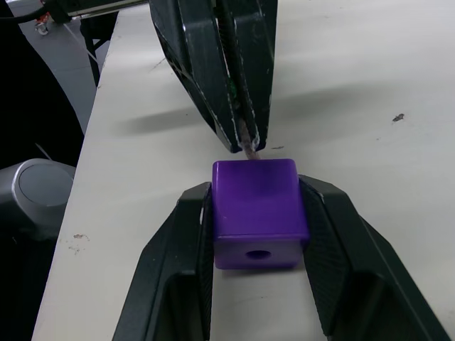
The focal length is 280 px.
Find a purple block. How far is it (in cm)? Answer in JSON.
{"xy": [259, 199], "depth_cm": 8.3}
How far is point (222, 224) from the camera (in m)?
0.079
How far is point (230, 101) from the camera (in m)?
0.069
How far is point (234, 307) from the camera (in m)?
0.090
